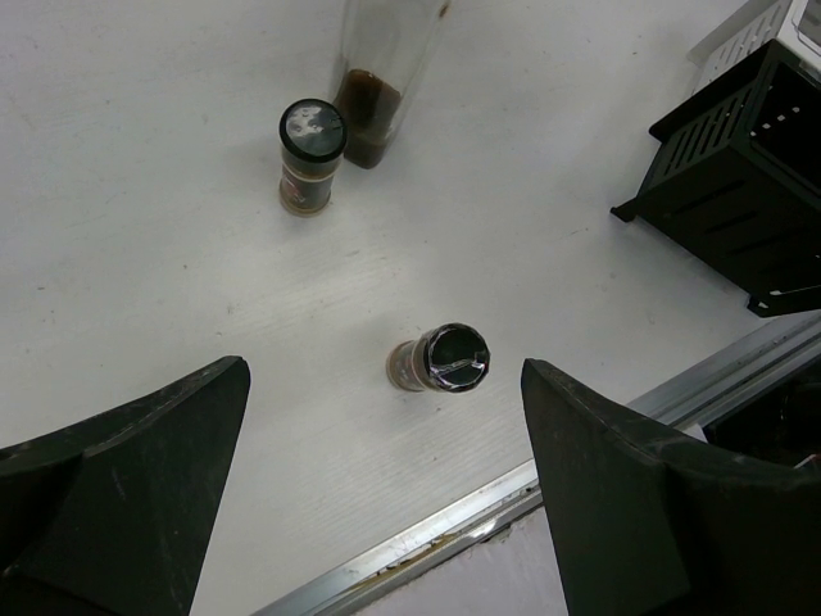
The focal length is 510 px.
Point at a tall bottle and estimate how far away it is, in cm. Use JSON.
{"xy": [389, 35], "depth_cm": 26.4}
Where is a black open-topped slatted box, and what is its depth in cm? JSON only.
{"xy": [731, 186], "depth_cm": 36.8}
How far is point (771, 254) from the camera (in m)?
0.406
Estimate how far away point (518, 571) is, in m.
0.387
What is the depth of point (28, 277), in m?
0.342
